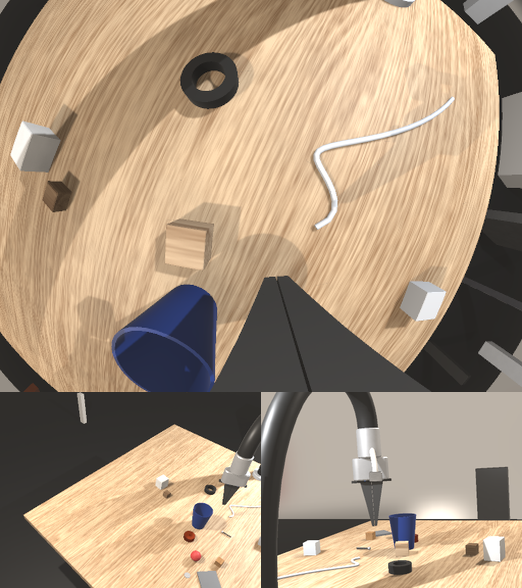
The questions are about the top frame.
Q: Depth to the cube located at (189,244), please. [cm]
A: about 16.9 centimetres
Q: Depth to the cup located at (164,356), please. [cm]
A: about 15.3 centimetres
Q: Depth to the spot at (448,291), please. [cm]
A: about 21.6 centimetres
Q: Depth to the block located at (422,300), please. [cm]
A: about 17.9 centimetres
Q: Depth to the spot at (253,143), please. [cm]
A: about 20.1 centimetres
Q: Depth to the spot at (229,183), please. [cm]
A: about 20.2 centimetres
Q: how far away is the spot at (163,192) from the camera in this shot
[cm]
A: about 20.1 centimetres
Q: Distance, the cup located at (164,356) to the cube located at (189,244) in cm?
A: about 11.3 centimetres
